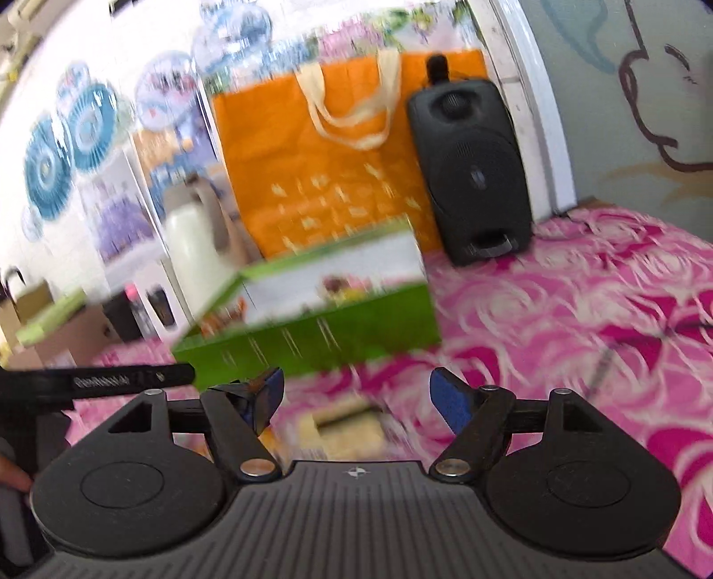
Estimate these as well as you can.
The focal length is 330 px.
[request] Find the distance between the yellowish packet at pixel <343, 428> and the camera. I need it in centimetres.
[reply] 20.7 centimetres
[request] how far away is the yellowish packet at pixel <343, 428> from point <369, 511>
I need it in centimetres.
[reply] 17.2 centimetres
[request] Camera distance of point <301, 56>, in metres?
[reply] 0.434 metres
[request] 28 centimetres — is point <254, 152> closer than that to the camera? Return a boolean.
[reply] false
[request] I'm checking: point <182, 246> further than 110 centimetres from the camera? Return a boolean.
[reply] false
